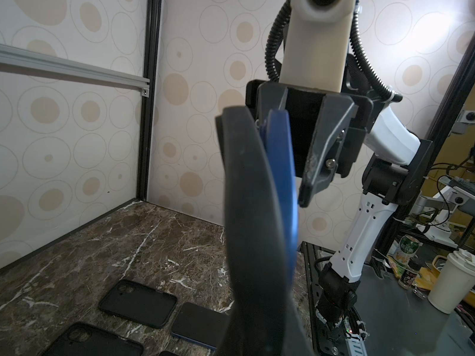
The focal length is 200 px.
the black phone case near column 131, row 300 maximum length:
15.1 cm.
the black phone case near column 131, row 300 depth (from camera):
44.6 cm.
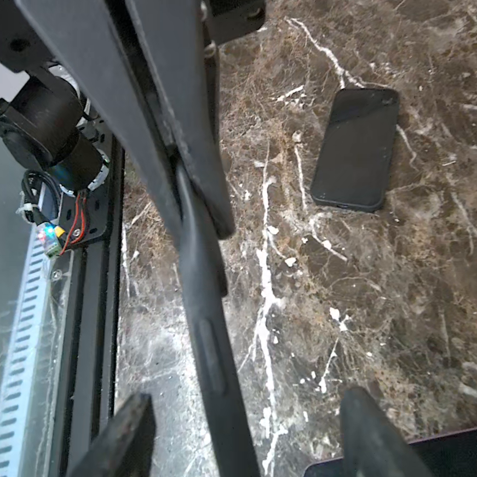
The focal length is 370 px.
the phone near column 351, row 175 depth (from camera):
38.3 cm.
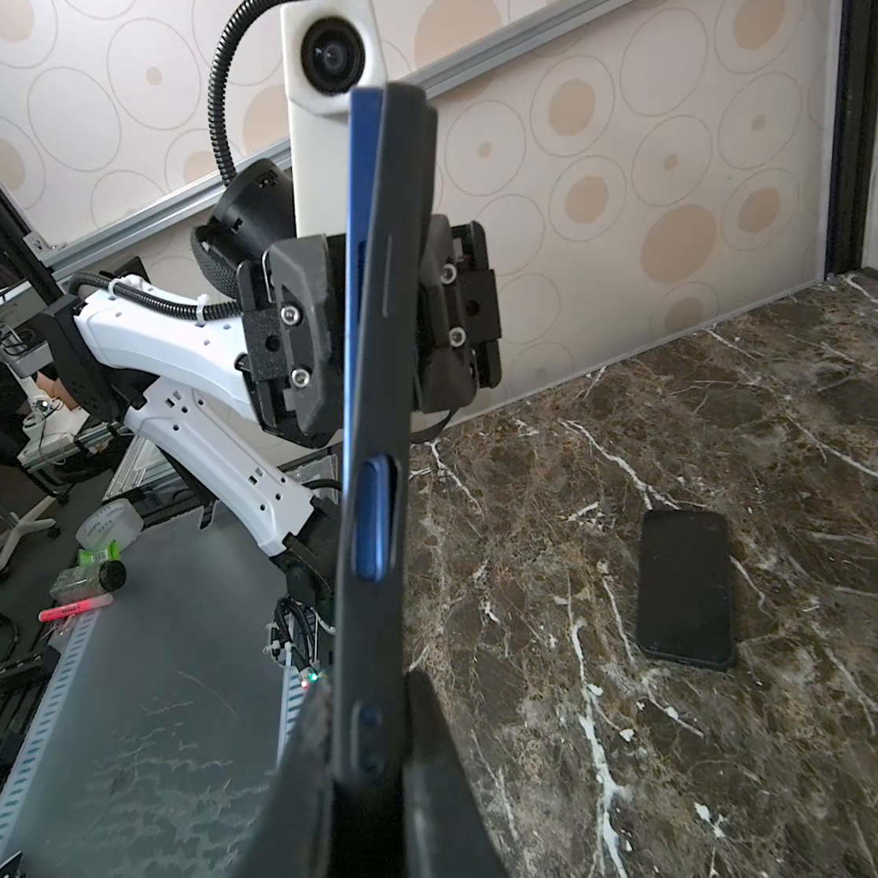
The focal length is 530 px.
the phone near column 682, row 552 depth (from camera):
50.9 cm.
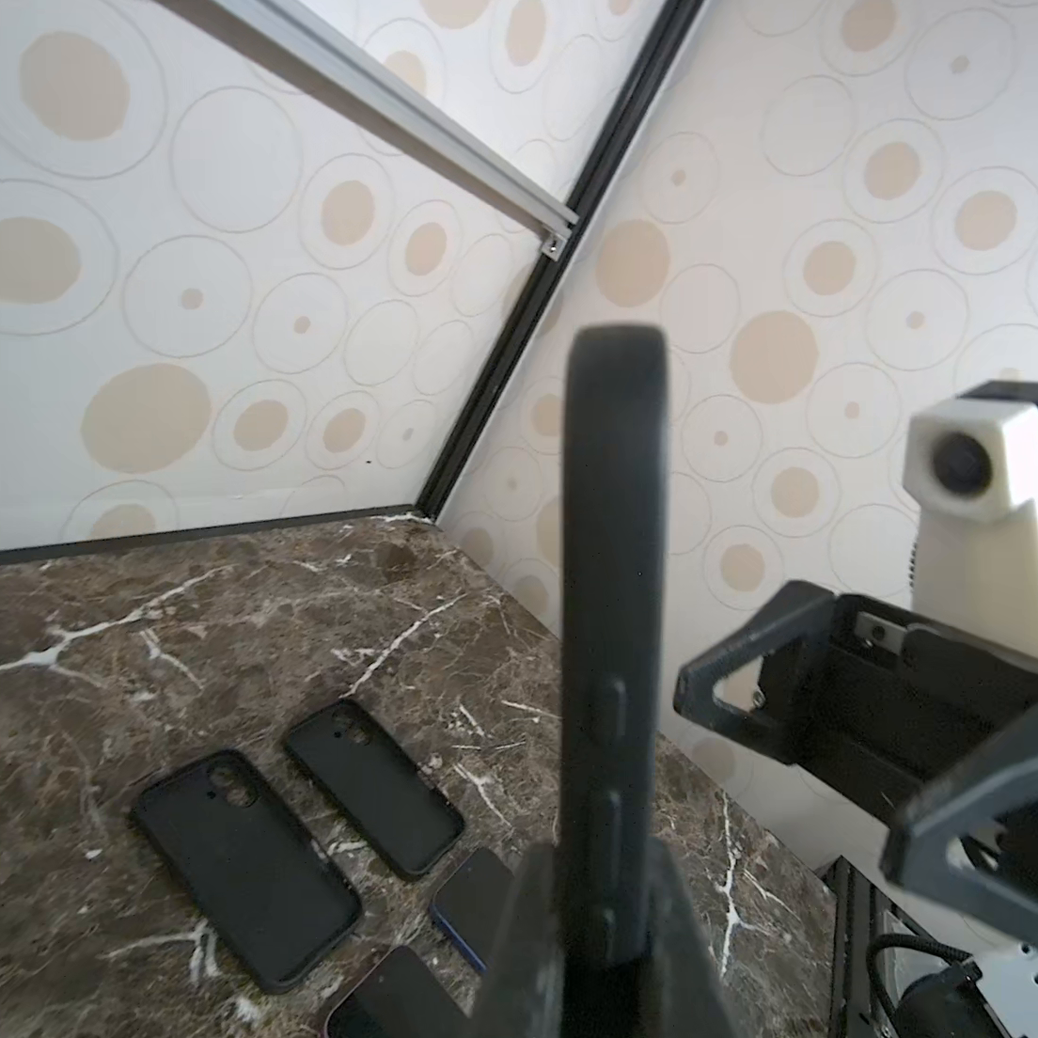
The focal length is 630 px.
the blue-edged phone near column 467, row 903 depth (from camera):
45.4 cm.
